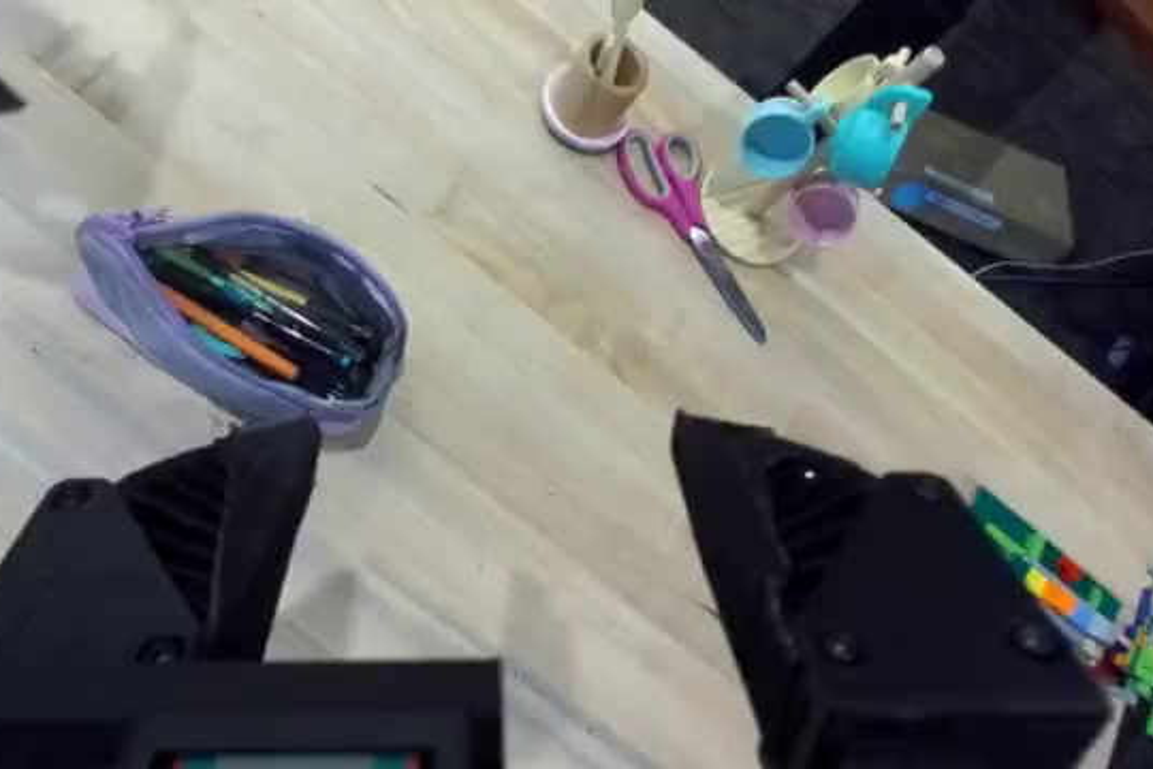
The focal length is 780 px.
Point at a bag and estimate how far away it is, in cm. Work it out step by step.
Location: (248, 321)
Endpoints: (79, 224), (394, 382)
Apparent size = √((394 − 79)² + (382 − 224)²) = 352 px
Actual size ≈ 21.0 cm
Depth = focal length × actual size ÷ apparent size = 780 × 21.0 ÷ 352 = 46.5 cm
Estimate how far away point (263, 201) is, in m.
0.57
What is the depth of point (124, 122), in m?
0.56
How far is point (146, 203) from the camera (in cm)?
54.7
